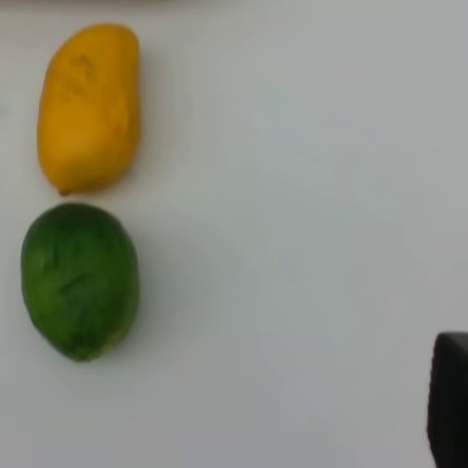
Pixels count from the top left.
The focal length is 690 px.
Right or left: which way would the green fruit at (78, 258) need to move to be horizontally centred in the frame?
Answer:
right
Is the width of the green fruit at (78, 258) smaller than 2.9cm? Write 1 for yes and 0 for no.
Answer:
0
